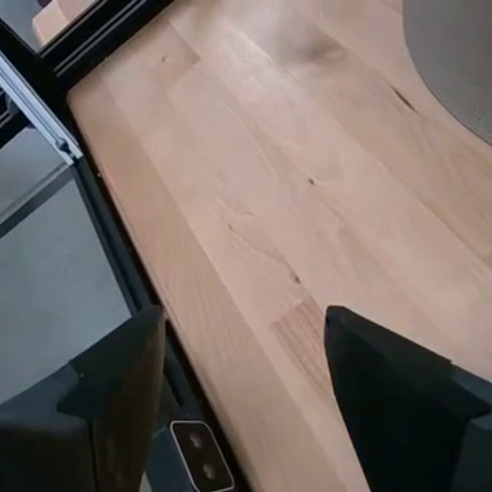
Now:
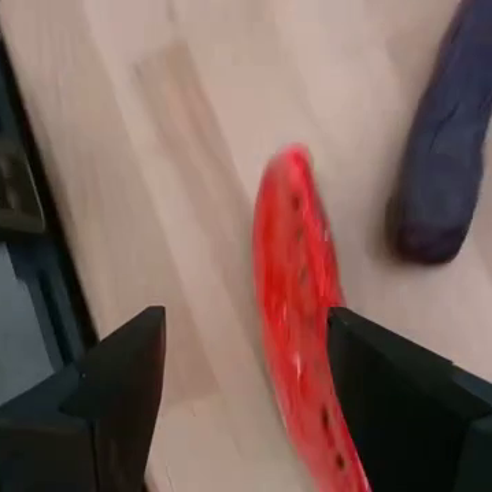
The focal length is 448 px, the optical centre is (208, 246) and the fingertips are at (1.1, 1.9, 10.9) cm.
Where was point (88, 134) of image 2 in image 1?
[251, 390]
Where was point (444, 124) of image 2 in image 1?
out of view
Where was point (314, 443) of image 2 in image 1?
out of view
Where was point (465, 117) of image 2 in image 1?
out of view
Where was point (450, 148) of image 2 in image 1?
out of view
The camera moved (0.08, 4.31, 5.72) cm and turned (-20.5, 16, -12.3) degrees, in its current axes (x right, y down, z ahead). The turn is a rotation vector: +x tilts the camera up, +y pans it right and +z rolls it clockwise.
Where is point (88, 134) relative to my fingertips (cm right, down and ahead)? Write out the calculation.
Match in image 1: (251, 390)
Lens distortion: small
With the camera's turn undone = (251, 390) rotated by (20.5, -16, 12.3) degrees = (111, 218)
Shift in y = 218 - 134 = 84 px
Pixels from centre = 218 - 246 = -28 px
Depth = (focal length * move down - pixels from centre * move ahead) / shift = (448 * 4.31 - (-28) * 5.72) / 84 = (1930.88 - (-160.16)) / 84 = 2091.04 / 84 = 24.9 cm
Right of the camera = (x - centre x) * depth / focal length = (88 - 208) * 24.9 / 448 = -6.7 cm
Down from the camera = (y - centre y) * depth / focal length = (134 - 246) * 24.9 / 448 = -6.2 cm
From the fingertips = (right, down, depth) - fingertips = (-6.7, -6.2, 24.9) - (1.1, 1.9, 10.9) = (-7.8, -8.1, 14.0) cm
Would the fingertips close on that exact spot? no
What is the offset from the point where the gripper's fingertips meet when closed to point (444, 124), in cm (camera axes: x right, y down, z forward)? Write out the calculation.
Match in image 1: out of view, so can't triangulate
Depth by eye ~ 19.2 cm
Right of the camera = (x - centre x) * depth / focal length = (444 - 208) * 19.2 / 448 = 10.1 cm
Down from the camera = (y - centre y) * depth / focal length = (124 - 246) * 19.2 / 448 = -5.2 cm
From the fingertips = (right, down, depth) - fingertips = (10.1, -5.2, 19.2) - (1.1, 1.9, 10.9) = (9.0, -7.1, 8.3) cm
Would the fingertips close on that exact spot? no
